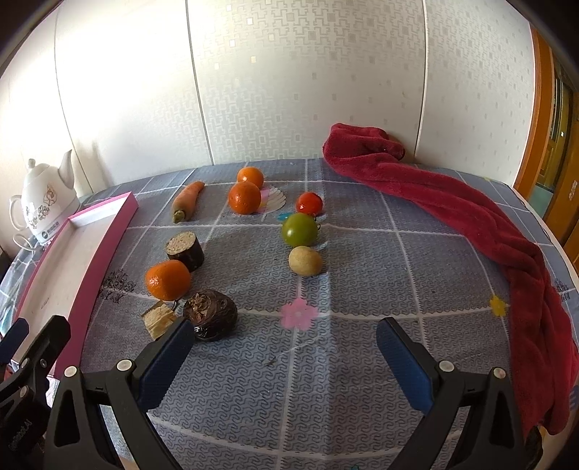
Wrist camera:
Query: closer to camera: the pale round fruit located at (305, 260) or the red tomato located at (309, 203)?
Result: the pale round fruit
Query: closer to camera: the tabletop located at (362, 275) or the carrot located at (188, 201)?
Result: the tabletop
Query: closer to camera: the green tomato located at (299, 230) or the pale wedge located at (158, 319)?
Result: the pale wedge
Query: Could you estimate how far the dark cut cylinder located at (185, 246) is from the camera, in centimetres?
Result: roughly 19.3 cm
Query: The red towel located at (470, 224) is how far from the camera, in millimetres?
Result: roughly 197 mm
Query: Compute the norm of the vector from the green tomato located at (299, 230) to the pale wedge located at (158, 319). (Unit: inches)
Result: roughly 5.5 in
